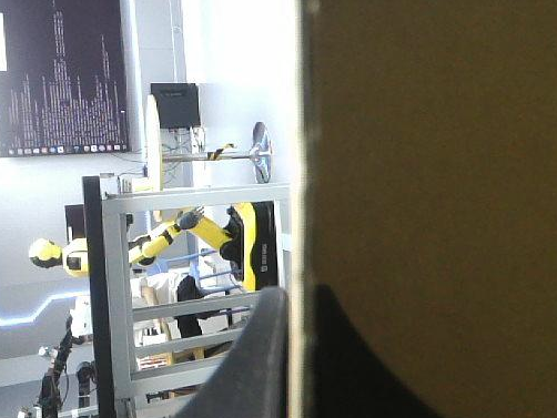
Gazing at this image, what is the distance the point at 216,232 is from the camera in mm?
3434

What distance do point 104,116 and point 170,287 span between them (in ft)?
7.385

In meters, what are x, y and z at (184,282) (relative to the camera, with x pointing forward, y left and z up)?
(3.617, 0.609, -0.476)

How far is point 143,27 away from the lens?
16.624 ft

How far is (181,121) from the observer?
497.2 cm

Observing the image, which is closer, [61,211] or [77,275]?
[77,275]

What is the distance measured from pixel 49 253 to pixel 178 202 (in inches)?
73.76

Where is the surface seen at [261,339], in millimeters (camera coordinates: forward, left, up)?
(94, 3, -22)

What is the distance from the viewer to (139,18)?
504.7cm

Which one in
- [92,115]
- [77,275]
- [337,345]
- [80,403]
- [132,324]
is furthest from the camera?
[92,115]

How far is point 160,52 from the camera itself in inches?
201.95

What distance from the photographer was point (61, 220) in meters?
5.223

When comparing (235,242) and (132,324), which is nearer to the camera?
(132,324)

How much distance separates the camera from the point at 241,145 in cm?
382.6

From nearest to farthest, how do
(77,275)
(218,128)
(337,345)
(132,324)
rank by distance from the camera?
1. (337,345)
2. (132,324)
3. (77,275)
4. (218,128)

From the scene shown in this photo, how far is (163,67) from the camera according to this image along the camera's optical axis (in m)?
5.155

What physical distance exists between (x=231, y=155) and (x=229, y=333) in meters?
1.503

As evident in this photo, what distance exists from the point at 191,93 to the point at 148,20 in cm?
82.1

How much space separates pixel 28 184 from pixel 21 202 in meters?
0.175

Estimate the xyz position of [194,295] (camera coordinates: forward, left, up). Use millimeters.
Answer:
(3536, 532, -550)

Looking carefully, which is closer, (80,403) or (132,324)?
(132,324)

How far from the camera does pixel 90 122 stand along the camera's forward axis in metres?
5.112

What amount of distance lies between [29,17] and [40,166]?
1.335 m
